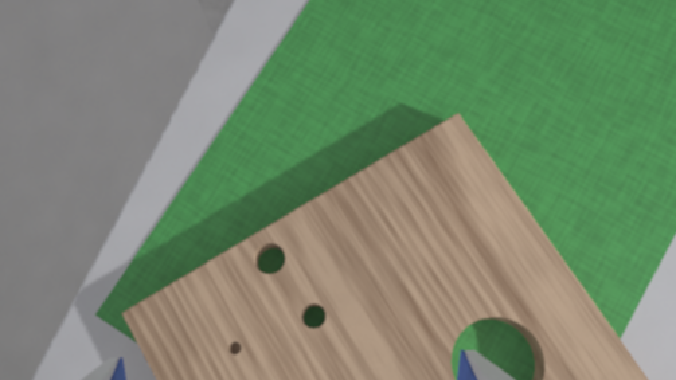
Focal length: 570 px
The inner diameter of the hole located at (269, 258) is 1.4 cm.
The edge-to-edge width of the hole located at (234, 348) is 0.6 cm.
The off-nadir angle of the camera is 16 degrees.
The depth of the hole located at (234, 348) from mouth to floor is 0.5 cm.
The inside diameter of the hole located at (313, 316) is 1.1 cm.
